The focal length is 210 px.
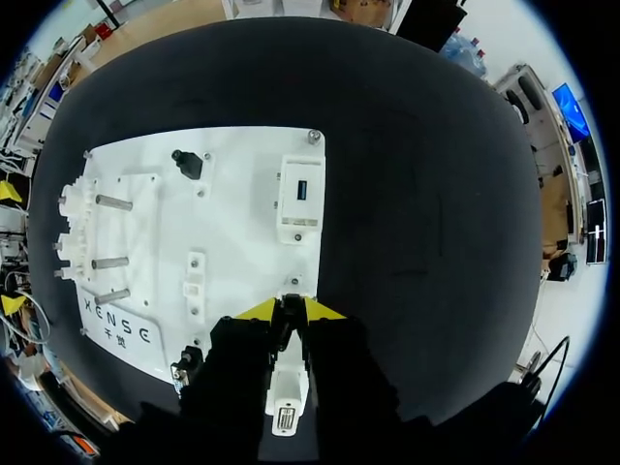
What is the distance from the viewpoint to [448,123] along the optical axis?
0.16m

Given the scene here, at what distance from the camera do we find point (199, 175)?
13.2cm

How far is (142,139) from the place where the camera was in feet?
0.49

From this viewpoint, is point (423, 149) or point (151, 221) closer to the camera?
point (151, 221)

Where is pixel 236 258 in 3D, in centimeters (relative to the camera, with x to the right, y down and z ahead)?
(-4.5, 2.3, 14.4)

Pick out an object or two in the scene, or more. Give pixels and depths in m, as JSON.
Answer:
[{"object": "blue port", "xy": [302, 188], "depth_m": 0.129}, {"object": "small dark Ethernet plug", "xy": [288, 312], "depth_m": 0.101}, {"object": "white socket block", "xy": [288, 392], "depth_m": 0.091}]

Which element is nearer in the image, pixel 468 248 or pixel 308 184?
pixel 308 184

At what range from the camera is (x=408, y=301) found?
152 mm

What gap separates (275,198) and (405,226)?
0.355ft

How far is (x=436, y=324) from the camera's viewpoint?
0.15 m

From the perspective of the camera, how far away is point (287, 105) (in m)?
0.16

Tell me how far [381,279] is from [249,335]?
120 millimetres

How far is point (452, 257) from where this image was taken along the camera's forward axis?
0.509 feet

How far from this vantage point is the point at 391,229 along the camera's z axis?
156 mm

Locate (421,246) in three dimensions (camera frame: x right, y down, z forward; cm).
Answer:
(10.7, 1.7, 15.5)

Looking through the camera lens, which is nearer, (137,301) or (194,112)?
(137,301)

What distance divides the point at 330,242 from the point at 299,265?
30 mm

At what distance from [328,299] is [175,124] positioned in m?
0.21
